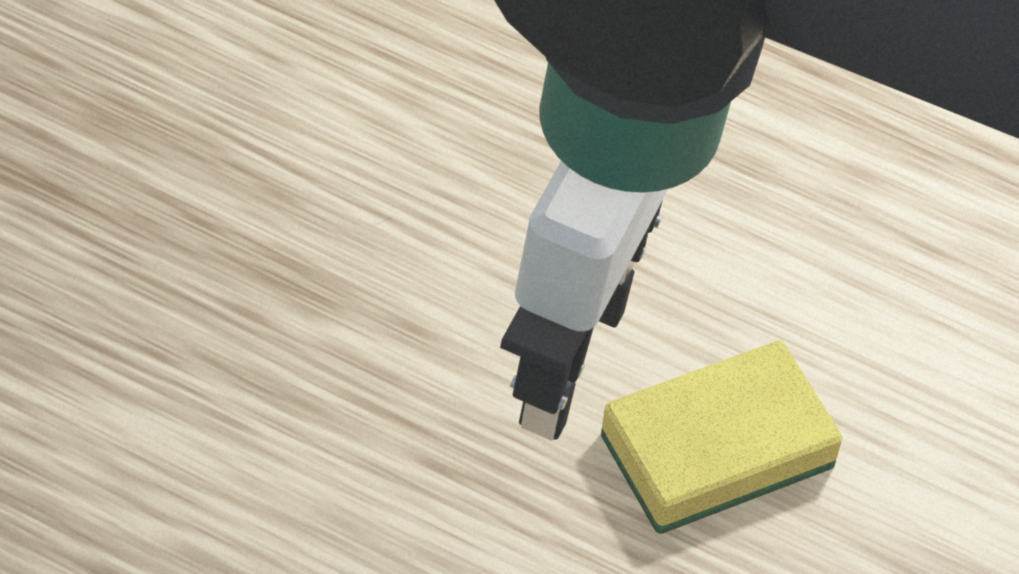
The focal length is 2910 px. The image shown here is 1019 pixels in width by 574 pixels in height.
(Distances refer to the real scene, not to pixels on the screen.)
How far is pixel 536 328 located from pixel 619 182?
6.2 cm

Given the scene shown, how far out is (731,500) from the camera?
51.05 inches

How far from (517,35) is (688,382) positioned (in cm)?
23.7

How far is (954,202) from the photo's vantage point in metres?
1.411

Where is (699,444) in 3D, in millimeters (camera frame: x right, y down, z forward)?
(84, 70, 1289)

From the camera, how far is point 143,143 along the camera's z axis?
1.403m

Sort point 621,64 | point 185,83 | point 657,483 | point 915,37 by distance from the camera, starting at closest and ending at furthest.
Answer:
point 915,37 → point 621,64 → point 657,483 → point 185,83

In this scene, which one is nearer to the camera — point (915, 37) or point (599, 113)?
point (915, 37)

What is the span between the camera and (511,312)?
1.357 meters

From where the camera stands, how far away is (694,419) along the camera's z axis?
4.255 feet

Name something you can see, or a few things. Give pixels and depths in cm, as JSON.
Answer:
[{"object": "sponge", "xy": [720, 436], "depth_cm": 129.2}]

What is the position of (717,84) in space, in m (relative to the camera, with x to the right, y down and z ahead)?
(0.058, -0.057, 0.813)

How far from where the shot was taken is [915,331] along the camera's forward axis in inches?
53.72

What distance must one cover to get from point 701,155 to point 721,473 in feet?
1.298

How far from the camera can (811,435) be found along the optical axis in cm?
129.6

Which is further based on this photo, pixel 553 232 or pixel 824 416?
pixel 824 416

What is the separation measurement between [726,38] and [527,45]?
0.660 m

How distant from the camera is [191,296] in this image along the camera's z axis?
4.434 ft
